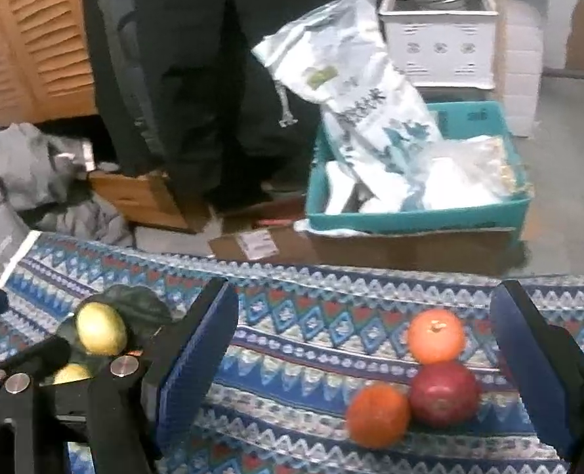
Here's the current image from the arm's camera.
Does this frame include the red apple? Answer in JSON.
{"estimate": true}

